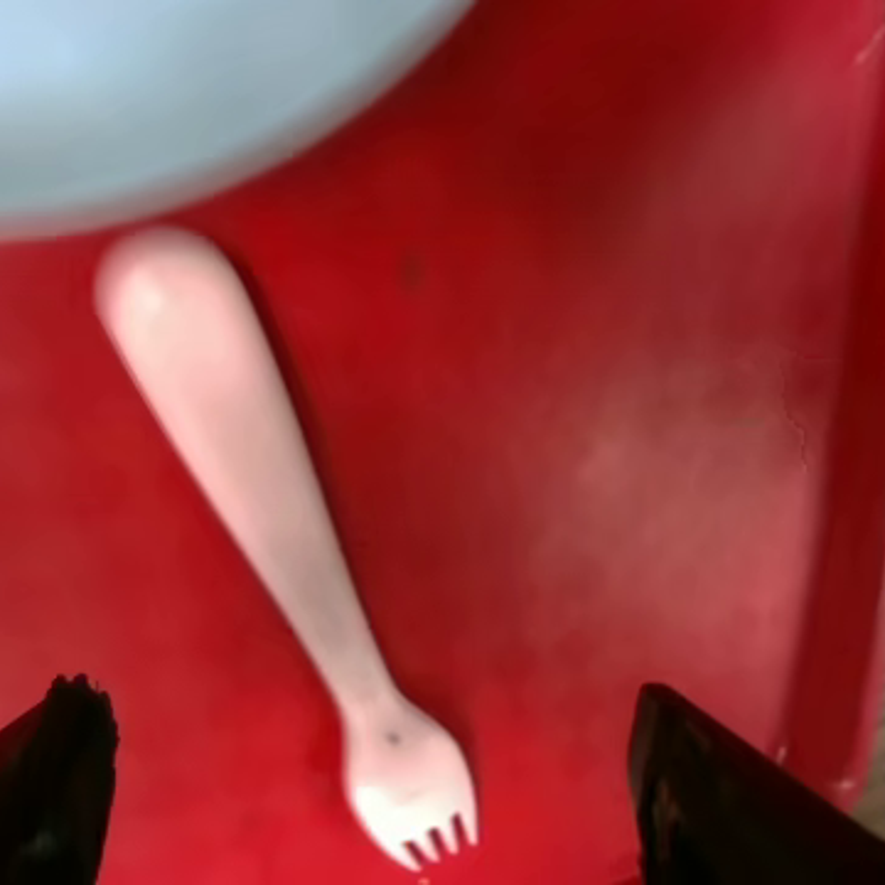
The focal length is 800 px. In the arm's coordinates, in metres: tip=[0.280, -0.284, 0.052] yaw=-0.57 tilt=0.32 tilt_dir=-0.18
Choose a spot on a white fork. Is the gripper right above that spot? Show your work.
White fork: at (261, 492)
Spot straight below the gripper: (280, 535)
Error right in the image ≈ -0.004 m
Error up in the image ≈ 0.009 m
Image right, in the arm's axes = (cos(yaw), sin(yaw)) = (cos(-0.57), sin(-0.57)) = (0.842, -0.540)
Image up, in the arm's axes = (-sin(yaw), cos(yaw)) = (0.540, 0.842)
Move = error right · image right + error up · image up = -0.004 · (0.842, -0.540) + 0.009 · (0.540, 0.842) = (0.001, 0.010) m
New position = tip + move = (0.280, -0.284) + (0.001, 0.010) = (0.281, -0.274) m
Distance to move = √(0.001² + 0.010²) = 0.010 m
Lined up (within 0.02 m)? 0.010 < 0.02, so yes
